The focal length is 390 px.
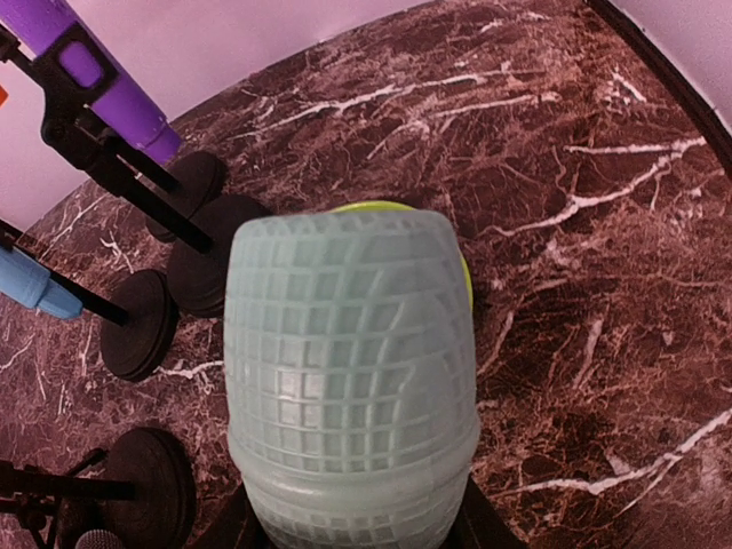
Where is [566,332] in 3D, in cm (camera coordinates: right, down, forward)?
(12.0, 3.2, 20.0)

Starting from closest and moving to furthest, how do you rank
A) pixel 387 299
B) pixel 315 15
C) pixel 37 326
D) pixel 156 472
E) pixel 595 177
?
pixel 387 299 → pixel 595 177 → pixel 156 472 → pixel 315 15 → pixel 37 326

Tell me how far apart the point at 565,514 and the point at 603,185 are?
0.20m

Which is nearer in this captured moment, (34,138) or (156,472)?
(156,472)

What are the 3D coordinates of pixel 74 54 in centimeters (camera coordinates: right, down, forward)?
(-15.4, -12.2, 15.3)

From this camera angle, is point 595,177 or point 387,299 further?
point 595,177

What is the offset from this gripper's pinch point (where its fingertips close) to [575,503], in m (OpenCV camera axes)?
(0.116, 0.069, 0.066)

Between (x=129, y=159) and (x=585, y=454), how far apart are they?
42.3 centimetres

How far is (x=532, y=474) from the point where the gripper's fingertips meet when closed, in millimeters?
137

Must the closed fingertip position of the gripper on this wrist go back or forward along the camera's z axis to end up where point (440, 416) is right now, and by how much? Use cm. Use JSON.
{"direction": "back", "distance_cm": 3.6}

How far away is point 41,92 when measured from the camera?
41.8 centimetres

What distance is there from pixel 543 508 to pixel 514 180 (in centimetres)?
20.7

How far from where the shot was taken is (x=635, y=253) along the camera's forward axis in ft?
0.65

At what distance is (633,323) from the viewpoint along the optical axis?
18.4cm

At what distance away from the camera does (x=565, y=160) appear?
9.42 inches

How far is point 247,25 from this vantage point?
1.360 ft

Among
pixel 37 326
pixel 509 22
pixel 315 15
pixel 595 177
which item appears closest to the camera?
pixel 595 177

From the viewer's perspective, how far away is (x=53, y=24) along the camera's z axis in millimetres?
136

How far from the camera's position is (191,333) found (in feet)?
1.02

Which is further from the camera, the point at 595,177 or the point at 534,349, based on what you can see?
the point at 595,177

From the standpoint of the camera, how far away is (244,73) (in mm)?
479

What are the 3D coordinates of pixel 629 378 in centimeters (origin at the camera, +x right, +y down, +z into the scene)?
(15.1, 5.6, 17.4)

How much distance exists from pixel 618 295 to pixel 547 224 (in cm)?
6.4

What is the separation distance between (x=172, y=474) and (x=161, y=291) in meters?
0.16

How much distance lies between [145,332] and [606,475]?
1.168 feet

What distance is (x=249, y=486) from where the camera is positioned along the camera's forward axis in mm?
64

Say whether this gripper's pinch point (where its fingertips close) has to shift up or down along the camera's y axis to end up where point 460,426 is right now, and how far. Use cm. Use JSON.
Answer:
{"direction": "up", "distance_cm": 2.7}
